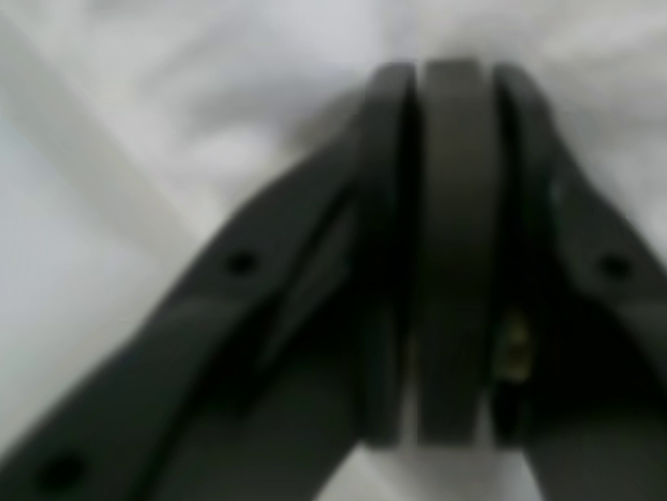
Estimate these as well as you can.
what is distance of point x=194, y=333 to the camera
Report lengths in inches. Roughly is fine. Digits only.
3
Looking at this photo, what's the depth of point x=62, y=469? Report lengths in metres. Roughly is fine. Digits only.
0.07
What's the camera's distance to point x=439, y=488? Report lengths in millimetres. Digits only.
124
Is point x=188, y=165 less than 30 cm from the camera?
yes
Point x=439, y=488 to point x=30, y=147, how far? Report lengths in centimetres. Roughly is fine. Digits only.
7
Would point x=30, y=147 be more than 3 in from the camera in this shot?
yes
